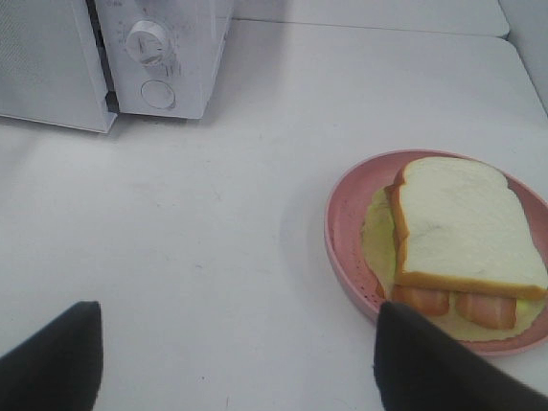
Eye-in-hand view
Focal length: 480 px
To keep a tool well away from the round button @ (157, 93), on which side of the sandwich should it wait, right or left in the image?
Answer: right
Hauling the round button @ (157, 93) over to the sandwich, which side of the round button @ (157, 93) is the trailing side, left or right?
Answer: left
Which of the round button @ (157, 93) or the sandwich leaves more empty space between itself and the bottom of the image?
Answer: the round button
